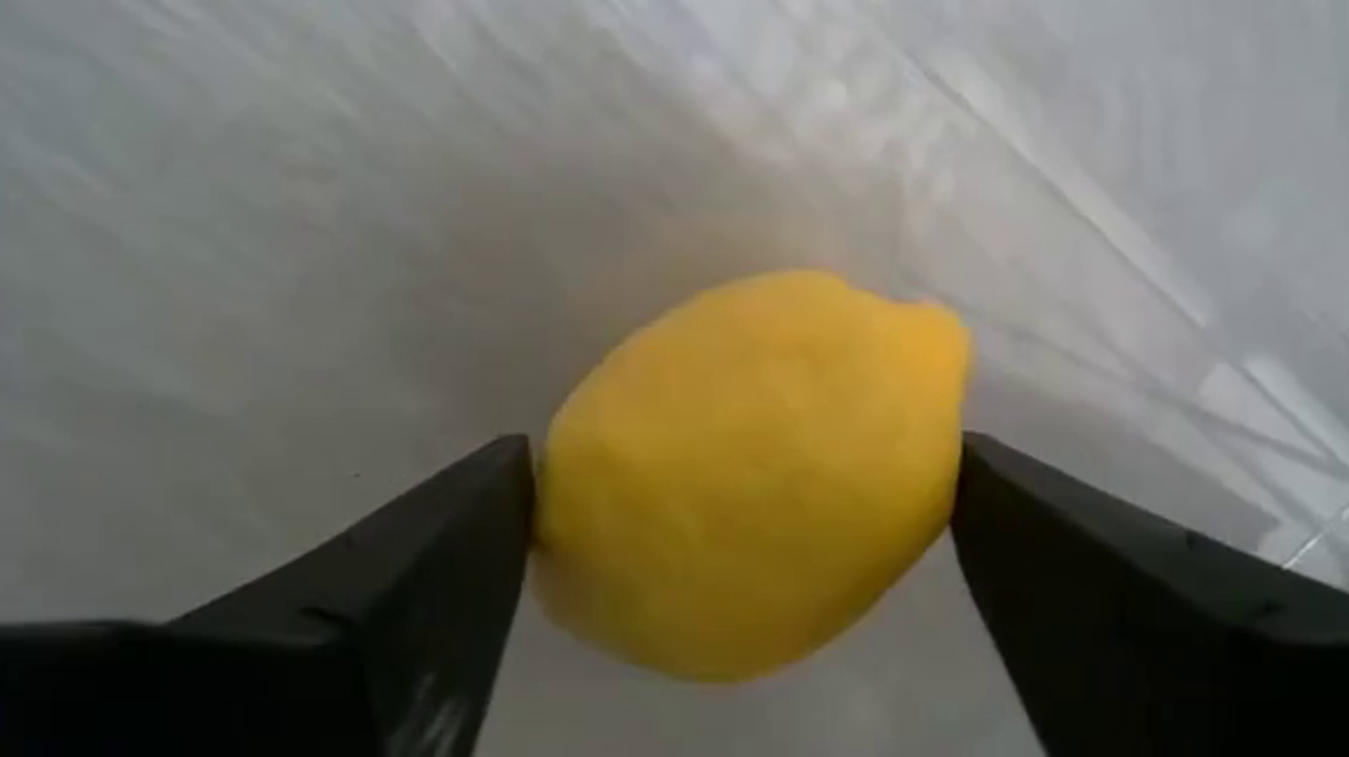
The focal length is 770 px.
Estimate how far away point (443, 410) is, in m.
0.138
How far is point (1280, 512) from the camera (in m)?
0.162
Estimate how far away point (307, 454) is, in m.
0.139
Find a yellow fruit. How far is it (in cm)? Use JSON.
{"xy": [749, 466], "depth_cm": 9.2}
